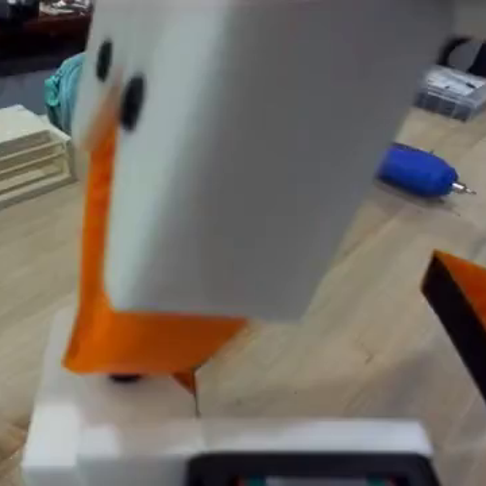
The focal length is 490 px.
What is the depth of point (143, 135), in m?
0.08
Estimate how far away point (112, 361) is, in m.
0.12
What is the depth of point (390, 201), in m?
0.55
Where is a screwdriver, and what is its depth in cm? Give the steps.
Pixel: (415, 170)
Opposite edges: (421, 195), (436, 157)
Span in pixels = √((436 - 421)² + (195 - 157)²) = 41 px
True span ≈ 4.3 cm
Depth = focal length · true span / span in pixels = 490 · 4.3 / 41 = 51.4 cm
